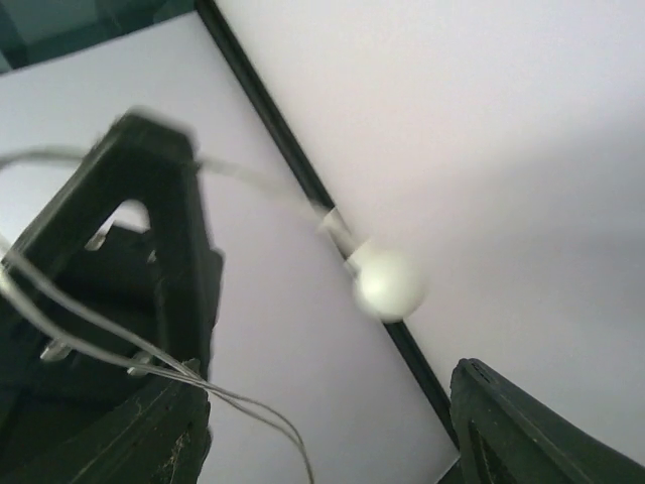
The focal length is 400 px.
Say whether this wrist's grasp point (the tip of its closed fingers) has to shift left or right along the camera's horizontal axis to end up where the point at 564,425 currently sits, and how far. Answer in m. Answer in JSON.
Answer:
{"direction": "right", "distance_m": 0.036}

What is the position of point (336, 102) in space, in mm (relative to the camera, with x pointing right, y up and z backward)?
(24, 189, -529)

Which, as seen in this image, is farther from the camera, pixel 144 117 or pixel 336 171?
pixel 336 171

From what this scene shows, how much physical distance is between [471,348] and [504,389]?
1.872 ft

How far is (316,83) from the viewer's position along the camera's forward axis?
1.770 ft

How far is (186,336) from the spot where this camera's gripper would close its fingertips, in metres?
0.042

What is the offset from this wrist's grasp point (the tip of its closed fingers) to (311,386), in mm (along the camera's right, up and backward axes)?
(-14, -219, -598)

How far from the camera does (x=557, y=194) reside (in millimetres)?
339

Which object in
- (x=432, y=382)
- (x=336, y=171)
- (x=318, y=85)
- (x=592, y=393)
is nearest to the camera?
(x=592, y=393)

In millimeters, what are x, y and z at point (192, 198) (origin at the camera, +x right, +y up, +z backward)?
(-29, 10, -92)

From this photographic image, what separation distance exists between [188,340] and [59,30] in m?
3.924

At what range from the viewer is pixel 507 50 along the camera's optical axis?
0.994 feet

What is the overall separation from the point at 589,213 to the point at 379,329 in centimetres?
48.0

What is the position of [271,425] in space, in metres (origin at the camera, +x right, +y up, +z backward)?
(-0.079, -0.305, -0.660)

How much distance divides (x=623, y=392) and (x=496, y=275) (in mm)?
168

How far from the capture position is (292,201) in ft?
2.318

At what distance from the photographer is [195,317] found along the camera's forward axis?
10.6 cm

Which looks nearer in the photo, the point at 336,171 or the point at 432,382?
the point at 336,171

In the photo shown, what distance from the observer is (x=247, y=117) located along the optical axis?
2.250ft

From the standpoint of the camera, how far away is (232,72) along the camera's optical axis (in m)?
0.680

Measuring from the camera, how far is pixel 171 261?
9.7 centimetres

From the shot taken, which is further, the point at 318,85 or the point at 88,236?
the point at 318,85

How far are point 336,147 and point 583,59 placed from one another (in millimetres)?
364

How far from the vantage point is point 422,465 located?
0.765 meters

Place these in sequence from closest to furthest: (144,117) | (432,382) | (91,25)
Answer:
(144,117) → (432,382) → (91,25)

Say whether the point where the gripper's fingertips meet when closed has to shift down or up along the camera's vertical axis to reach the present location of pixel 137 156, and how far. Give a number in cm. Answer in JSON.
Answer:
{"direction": "up", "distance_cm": 5.1}
